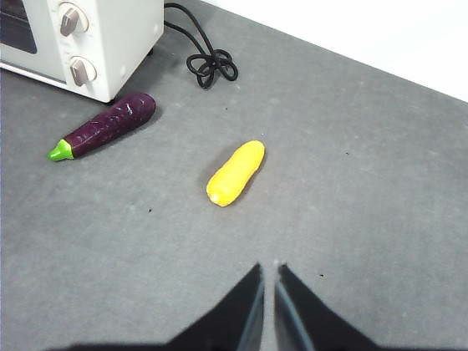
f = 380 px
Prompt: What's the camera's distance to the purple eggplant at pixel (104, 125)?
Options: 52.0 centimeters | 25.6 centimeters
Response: 52.0 centimeters

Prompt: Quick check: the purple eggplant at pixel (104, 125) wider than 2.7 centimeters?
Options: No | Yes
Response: Yes

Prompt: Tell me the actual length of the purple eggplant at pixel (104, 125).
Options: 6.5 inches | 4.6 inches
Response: 6.5 inches

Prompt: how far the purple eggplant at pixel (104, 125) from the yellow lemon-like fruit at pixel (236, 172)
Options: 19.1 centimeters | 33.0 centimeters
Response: 19.1 centimeters

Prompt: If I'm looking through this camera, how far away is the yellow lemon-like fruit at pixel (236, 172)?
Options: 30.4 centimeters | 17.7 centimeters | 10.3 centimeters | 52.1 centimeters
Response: 52.1 centimeters

